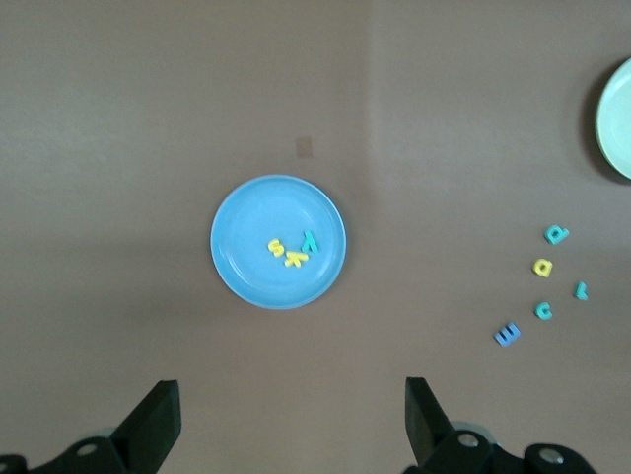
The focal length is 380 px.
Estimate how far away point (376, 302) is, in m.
0.606
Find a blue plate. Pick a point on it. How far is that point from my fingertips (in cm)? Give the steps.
Where the fingertips would meet: at (294, 385), depth ≈ 16.4 cm
Blue plate: at (274, 206), depth ≈ 57.3 cm
Ahead = object depth - fingertip depth = 57.3 - 16.4 = 40.9 cm
Right of the fingertips ≈ -5.6 cm
Down from the fingertips ≈ -11.4 cm
Total distance = sqrt(ahead^2 + right^2 + down^2) = sqrt(40.9^2 + (-5.6)^2 + (-11.4)^2) = 42.8 cm
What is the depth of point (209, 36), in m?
0.540
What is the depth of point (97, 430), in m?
0.619
